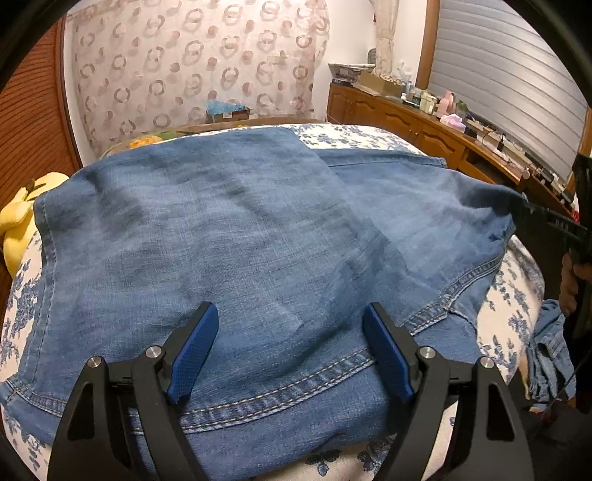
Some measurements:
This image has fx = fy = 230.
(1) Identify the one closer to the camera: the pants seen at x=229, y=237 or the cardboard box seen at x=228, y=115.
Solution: pants
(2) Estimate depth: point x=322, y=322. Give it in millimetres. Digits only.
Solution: 103
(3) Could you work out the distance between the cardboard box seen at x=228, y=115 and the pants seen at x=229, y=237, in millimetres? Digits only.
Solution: 1759
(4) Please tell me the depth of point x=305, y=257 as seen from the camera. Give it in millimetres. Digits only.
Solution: 133
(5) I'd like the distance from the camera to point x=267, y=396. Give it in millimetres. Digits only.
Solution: 77
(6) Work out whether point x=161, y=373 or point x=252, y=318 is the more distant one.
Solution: point x=252, y=318
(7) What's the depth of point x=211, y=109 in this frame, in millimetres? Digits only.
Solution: 1524
